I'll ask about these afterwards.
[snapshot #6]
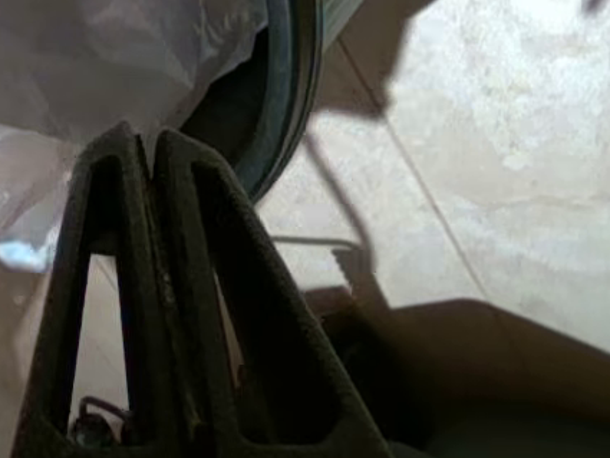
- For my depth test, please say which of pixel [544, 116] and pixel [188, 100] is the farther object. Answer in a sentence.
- Pixel [544, 116] is the farther one.
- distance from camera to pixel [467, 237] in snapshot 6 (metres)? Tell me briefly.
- Estimated at 0.65 metres.
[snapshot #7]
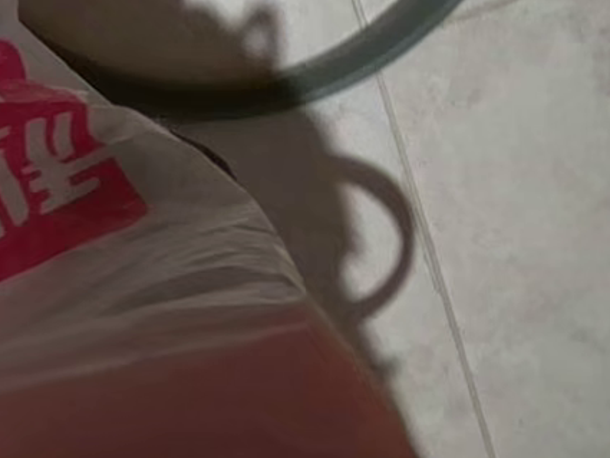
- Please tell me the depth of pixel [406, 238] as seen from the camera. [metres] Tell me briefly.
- About 0.42 metres from the camera.
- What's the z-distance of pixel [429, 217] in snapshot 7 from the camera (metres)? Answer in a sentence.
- The camera is 0.42 metres from pixel [429, 217] in snapshot 7.
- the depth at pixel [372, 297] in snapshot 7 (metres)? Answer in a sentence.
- It's 0.42 metres away.
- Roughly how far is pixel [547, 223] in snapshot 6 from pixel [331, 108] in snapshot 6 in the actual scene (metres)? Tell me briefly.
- About 0.15 metres, straight-line.
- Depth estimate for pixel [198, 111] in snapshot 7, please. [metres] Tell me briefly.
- Depth: 0.38 metres.
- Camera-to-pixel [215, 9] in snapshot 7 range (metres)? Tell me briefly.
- Around 0.37 metres.
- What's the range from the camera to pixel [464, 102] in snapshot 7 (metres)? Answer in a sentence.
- Its depth is about 0.41 metres.
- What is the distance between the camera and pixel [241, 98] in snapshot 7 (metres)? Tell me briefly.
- Around 0.38 metres.
